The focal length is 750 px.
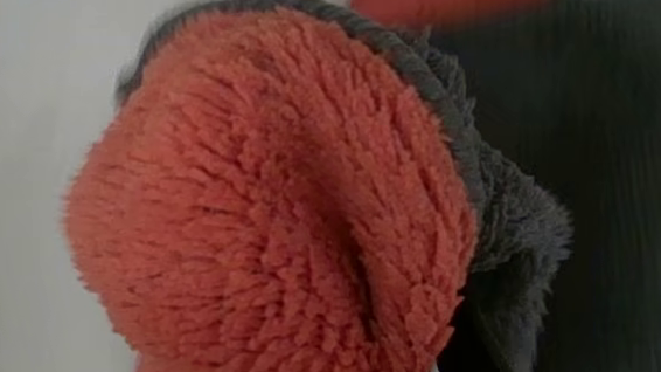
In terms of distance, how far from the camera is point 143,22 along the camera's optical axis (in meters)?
0.189

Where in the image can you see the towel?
[271, 225]

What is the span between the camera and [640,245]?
184 mm

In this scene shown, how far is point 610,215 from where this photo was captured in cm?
18.3

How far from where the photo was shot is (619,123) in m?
0.183

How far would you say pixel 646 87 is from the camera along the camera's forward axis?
0.603 ft

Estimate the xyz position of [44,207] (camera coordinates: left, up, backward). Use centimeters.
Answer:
(7.4, -0.6, -19.2)

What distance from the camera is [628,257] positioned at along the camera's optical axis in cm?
18.4

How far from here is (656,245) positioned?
184mm

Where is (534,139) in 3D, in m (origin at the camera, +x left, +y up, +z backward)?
(-0.048, 0.011, -0.183)

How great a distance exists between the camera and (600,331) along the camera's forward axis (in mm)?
186
